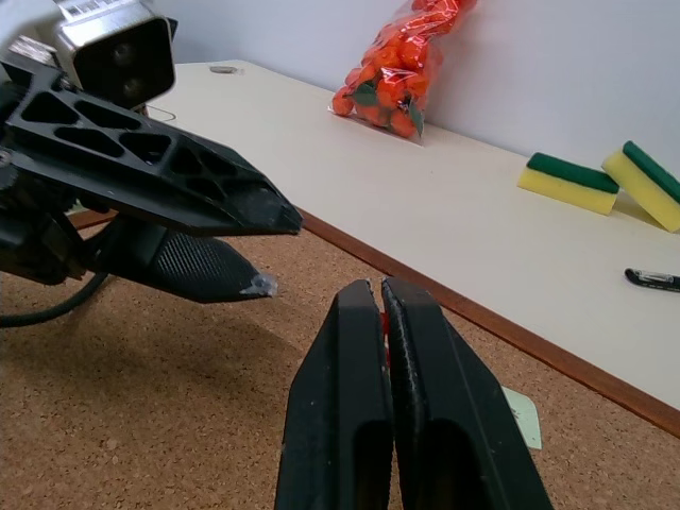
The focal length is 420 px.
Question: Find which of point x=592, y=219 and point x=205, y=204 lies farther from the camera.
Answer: Point x=592, y=219.

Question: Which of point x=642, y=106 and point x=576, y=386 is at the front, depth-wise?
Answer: Point x=576, y=386.

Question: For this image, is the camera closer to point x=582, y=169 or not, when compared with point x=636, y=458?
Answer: No.

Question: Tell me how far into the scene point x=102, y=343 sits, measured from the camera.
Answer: About 19.8 centimetres.

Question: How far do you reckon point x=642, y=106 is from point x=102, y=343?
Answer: About 60.9 centimetres.

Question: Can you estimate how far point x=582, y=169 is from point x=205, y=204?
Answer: About 49.0 centimetres.

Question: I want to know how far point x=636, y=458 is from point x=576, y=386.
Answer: About 4.0 centimetres.

